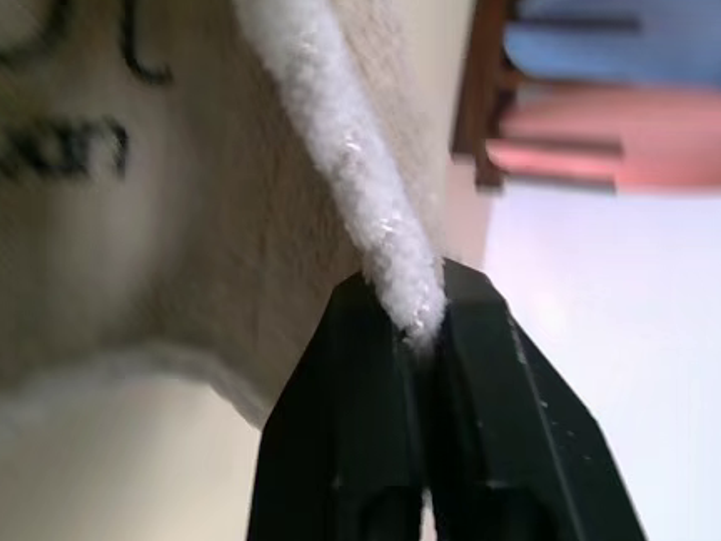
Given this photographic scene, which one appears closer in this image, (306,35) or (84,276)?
(306,35)

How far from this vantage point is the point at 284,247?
0.356ft

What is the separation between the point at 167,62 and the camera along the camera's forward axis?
0.105 metres

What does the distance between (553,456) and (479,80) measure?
398mm

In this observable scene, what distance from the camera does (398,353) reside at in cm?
6.9

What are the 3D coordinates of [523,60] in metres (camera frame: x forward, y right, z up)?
(0.433, 0.107, 0.138)

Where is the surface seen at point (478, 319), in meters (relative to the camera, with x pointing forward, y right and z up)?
(0.070, 0.012, -0.005)

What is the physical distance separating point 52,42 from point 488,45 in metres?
0.373

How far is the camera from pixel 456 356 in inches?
2.65

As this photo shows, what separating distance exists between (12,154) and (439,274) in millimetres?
64

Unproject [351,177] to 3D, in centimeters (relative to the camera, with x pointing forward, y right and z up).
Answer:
(6.8, -0.1, 1.0)

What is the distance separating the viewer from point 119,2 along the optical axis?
0.097 meters

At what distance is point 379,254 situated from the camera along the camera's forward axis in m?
0.071

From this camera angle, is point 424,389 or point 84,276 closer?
point 424,389

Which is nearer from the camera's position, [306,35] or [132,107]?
[306,35]

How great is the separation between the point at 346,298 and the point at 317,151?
17mm

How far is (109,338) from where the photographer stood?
113 millimetres

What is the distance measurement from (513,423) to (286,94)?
0.129ft

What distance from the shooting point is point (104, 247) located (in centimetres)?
10.8

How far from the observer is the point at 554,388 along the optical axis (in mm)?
68
